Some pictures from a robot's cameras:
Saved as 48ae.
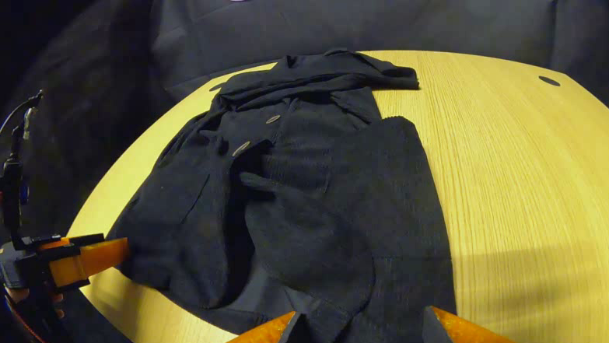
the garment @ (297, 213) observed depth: 0.195 m
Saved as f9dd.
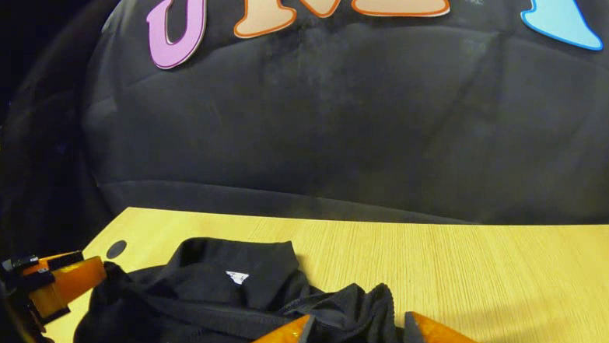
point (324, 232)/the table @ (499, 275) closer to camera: The table @ (499, 275)
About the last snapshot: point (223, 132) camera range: 0.502 m
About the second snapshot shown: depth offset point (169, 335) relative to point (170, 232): -0.197 m
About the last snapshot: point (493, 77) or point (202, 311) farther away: Point (493, 77)
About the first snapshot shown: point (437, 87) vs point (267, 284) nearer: Point (267, 284)
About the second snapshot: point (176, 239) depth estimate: 0.348 m
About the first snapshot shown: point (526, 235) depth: 0.143 m
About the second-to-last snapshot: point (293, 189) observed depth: 0.210 m
